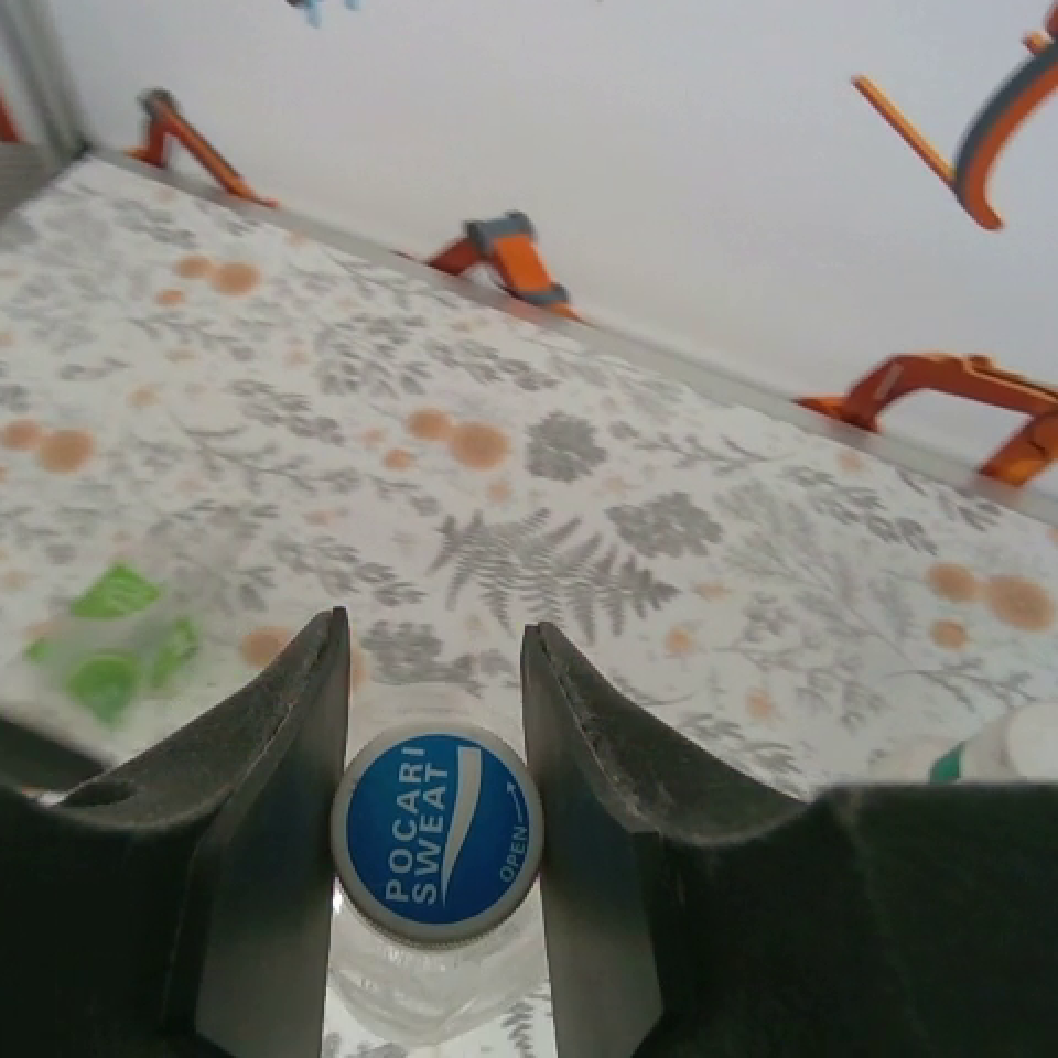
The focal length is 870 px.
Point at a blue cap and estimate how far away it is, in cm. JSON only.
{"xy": [437, 810], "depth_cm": 11.4}
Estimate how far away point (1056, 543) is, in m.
0.565
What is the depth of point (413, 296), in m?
0.698
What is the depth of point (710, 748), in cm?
49.1
